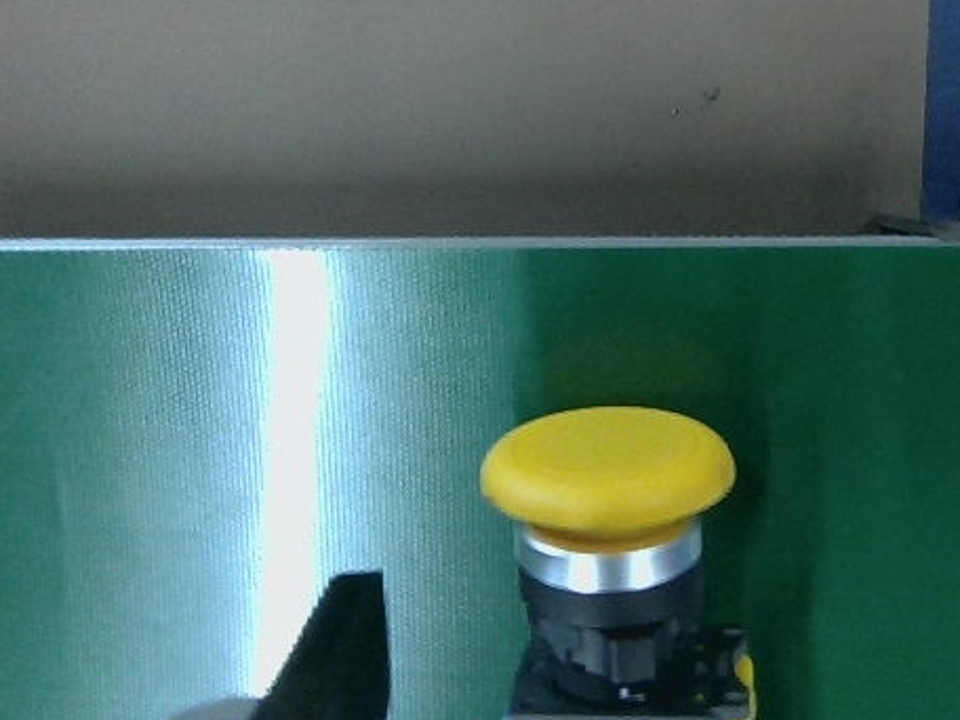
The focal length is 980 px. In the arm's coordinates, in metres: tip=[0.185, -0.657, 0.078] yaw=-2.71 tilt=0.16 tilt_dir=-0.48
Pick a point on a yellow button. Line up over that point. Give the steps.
Yellow button: at (598, 470)
Going straight down, the gripper lands at: (678, 590)
Gap right in the image ≈ -0.012 m
Gap up in the image ≈ 0.022 m
Image right, in the arm's axes = (cos(yaw), sin(yaw)) = (cos(-2.71), sin(-2.71)) = (-0.908, -0.418)
Image up, in the arm's axes = (-sin(yaw), cos(yaw)) = (0.418, -0.908)
Move = gap right × image right + gap up × image up = -0.012 × (-0.908, -0.418) + 0.022 × (0.418, -0.908) = (0.020, -0.015) m
Target = tip + move = (0.185, -0.657) + (0.020, -0.015) = (0.205, -0.672) m
Distance to move = √(0.020² + (-0.015)²) = 0.025 m
Lined up before moving (within 0.02 m)? 0.025 ≥ 0.02, so no
